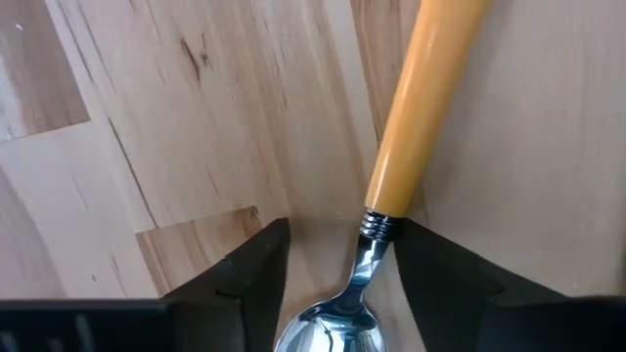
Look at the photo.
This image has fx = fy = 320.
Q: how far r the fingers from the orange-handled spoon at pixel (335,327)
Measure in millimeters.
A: 32 millimeters
